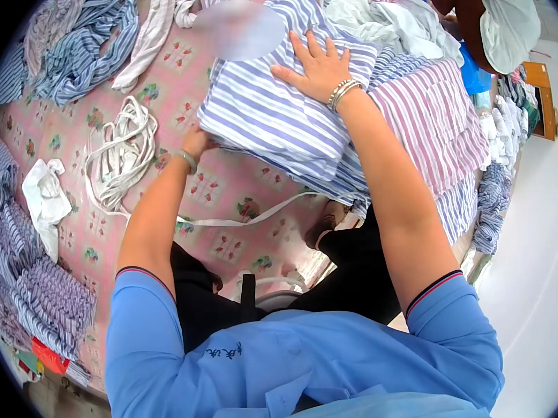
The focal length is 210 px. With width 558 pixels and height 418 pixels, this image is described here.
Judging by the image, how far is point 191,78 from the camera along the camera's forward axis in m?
0.481

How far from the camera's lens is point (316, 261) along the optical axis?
2.697 feet

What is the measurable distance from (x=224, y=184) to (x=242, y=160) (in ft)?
0.290

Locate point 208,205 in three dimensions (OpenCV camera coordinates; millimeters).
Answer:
(-210, -9, 617)

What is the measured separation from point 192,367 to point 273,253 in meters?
0.583

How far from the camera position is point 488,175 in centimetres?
93.7

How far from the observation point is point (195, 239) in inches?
24.96

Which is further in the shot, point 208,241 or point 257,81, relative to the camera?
point 208,241

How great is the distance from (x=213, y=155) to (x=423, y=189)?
51.8 cm

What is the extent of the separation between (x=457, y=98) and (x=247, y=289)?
2.196 ft

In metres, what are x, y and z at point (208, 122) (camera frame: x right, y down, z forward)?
(-0.112, -0.134, 0.303)

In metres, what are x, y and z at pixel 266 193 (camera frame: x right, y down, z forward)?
(-0.039, -0.048, 0.660)

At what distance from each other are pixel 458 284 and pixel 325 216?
0.535 metres

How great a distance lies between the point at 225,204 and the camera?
62.8cm

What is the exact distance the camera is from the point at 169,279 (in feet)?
0.873

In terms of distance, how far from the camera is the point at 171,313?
209 millimetres

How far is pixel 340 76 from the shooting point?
0.275 m

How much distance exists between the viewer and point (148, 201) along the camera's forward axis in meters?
0.275

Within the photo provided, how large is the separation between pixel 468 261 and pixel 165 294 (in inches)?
78.31
